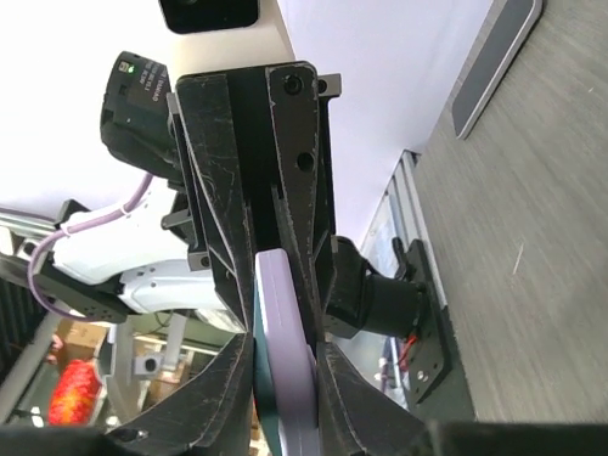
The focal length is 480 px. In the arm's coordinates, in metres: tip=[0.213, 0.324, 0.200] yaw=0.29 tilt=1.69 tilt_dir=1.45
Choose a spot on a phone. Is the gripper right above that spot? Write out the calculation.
Phone: pixel (488, 72)
Where the gripper would land: right of the picture
Gap right in the picture ≈ 0.128 m, ignoring height (the point only appears left of the landing spot because of the viewpoint)
Gap up in the picture ≈ 0.392 m
Picture right, in the arm's axes = (cos(yaw), sin(yaw)) = (cos(0.29), sin(0.29)) = (0.958, 0.286)
Picture up, in the arm's axes = (-sin(yaw), cos(yaw)) = (-0.286, 0.958)
Move = gap right × picture right + gap up × picture up = 0.128 × (0.958, 0.286) + 0.392 × (-0.286, 0.958) = (0.011, 0.412) m
Goal = tip + move = (0.213, 0.324) + (0.011, 0.412) = (0.224, 0.736) m
Length of the move = √(0.011² + 0.412²) = 0.412 m
Lined up (within 0.02 m)? 0.412 ≥ 0.02, so no
